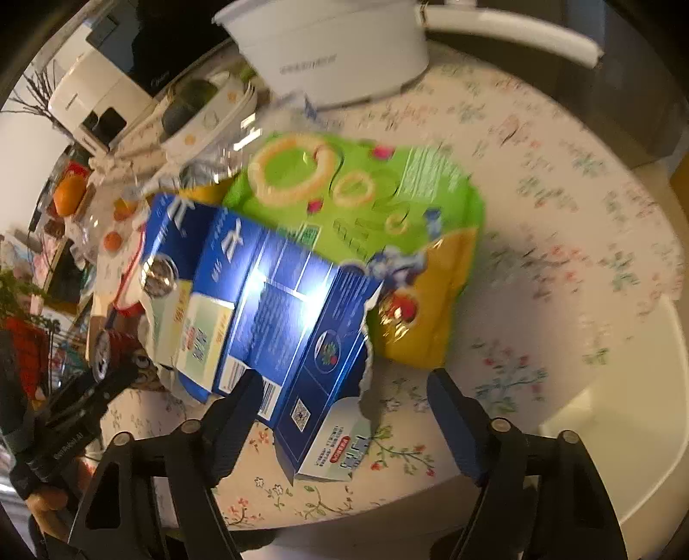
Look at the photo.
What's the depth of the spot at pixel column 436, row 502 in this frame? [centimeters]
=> Approximately 12.4 cm.
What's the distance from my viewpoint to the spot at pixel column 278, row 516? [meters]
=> Approximately 0.150 m.
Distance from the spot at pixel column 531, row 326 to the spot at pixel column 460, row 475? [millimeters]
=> Approximately 102 mm.
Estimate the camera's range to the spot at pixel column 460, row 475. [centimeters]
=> Approximately 12.7 cm.
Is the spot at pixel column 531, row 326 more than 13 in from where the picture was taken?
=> No.
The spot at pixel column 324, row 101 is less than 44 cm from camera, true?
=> Yes.
